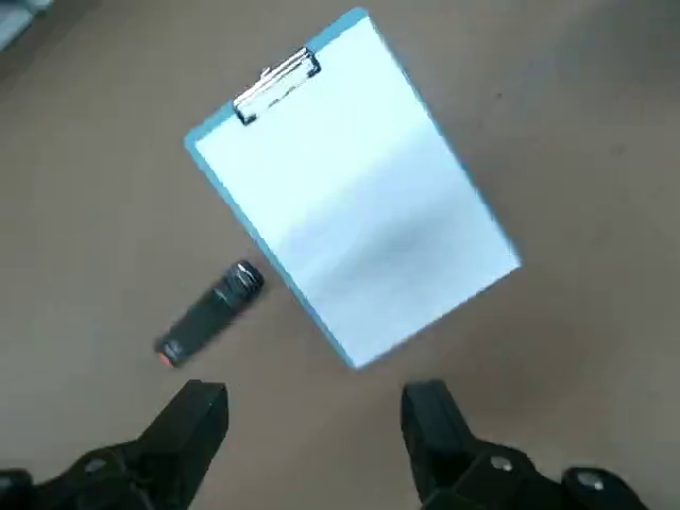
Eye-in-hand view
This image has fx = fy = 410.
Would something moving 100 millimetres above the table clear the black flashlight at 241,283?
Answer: Yep
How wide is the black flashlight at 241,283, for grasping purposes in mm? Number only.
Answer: 36
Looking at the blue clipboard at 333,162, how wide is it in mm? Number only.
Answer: 219
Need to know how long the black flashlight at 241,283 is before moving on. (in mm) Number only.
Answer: 131
